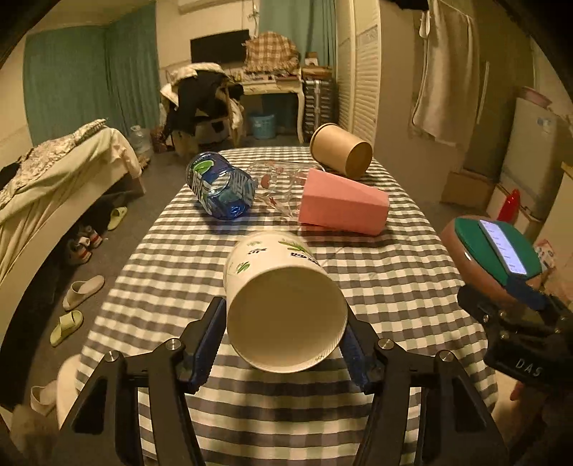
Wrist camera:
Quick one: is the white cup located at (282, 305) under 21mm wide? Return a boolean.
False
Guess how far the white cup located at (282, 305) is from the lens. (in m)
0.09m
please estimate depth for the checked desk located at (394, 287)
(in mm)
189mm
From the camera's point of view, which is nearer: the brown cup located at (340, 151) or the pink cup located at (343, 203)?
The pink cup
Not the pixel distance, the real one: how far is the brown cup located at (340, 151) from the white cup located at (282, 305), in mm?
324mm
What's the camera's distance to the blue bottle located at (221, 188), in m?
0.24m
